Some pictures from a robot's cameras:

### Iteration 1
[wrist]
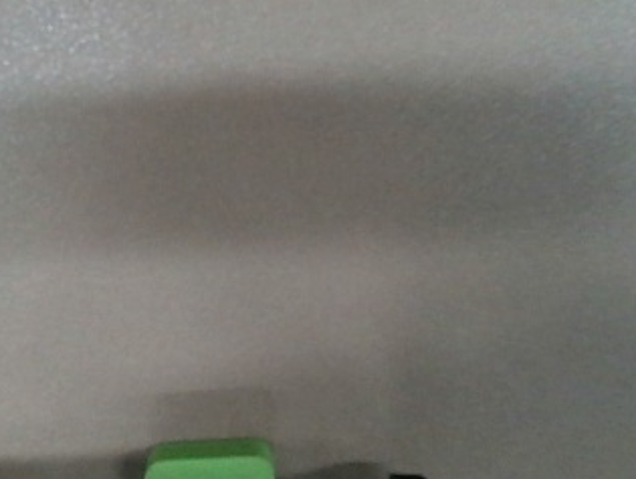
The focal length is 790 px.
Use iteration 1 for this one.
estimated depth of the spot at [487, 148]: 0.148 m
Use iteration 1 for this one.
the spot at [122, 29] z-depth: 0.134 m

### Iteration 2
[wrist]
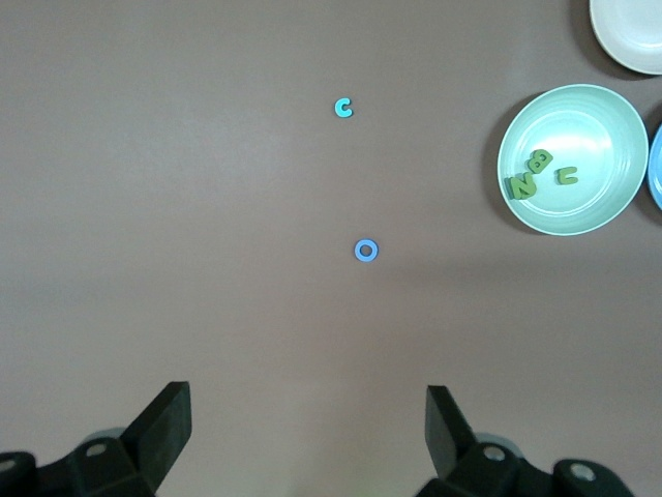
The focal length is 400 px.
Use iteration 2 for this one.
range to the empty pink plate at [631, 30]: 0.517 m

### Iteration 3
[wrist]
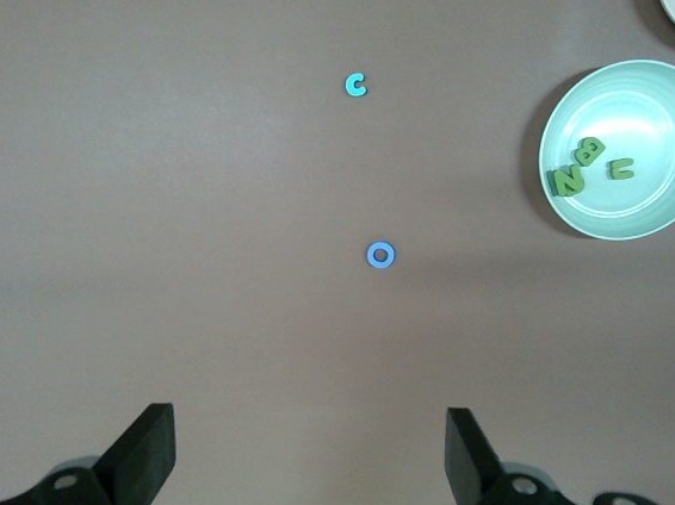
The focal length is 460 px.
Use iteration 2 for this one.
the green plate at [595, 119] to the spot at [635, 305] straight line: 0.284 m
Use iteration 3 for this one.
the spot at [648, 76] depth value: 0.502 m
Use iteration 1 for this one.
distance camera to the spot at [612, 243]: 0.154 m
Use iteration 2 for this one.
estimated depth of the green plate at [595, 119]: 0.536 m
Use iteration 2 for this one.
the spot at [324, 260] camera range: 0.598 m
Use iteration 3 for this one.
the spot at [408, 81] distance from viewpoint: 0.530 m
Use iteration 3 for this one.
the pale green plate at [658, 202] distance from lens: 0.537 m
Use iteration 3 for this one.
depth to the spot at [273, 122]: 0.545 m
